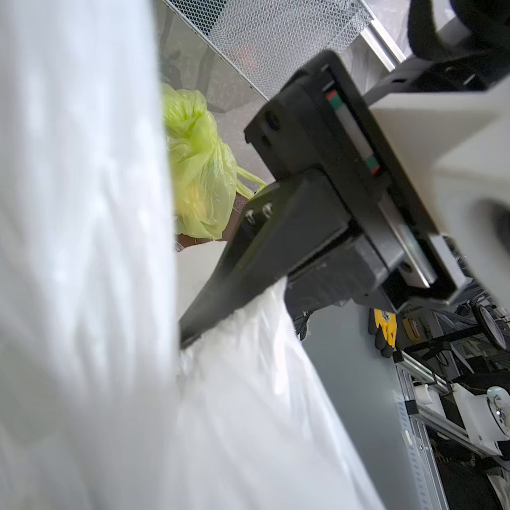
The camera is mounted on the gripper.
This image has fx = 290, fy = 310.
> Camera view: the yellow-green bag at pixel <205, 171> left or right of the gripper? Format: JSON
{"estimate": "left"}
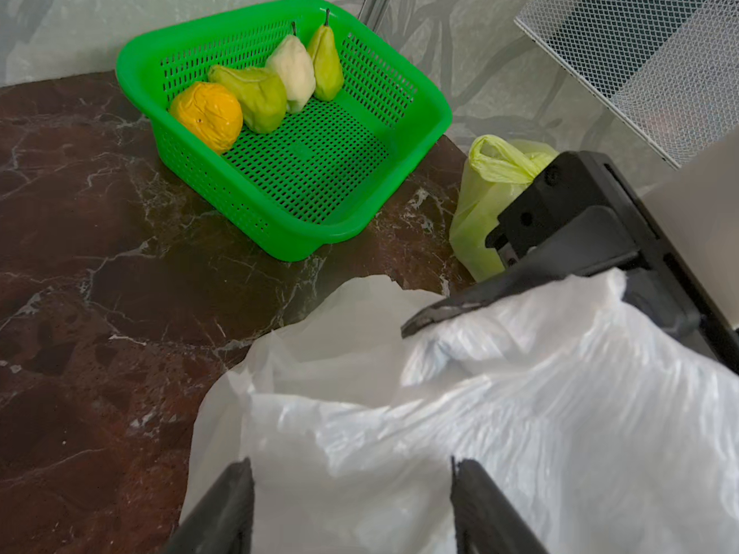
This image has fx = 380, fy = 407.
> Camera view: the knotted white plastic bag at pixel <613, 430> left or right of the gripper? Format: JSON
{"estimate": "right"}
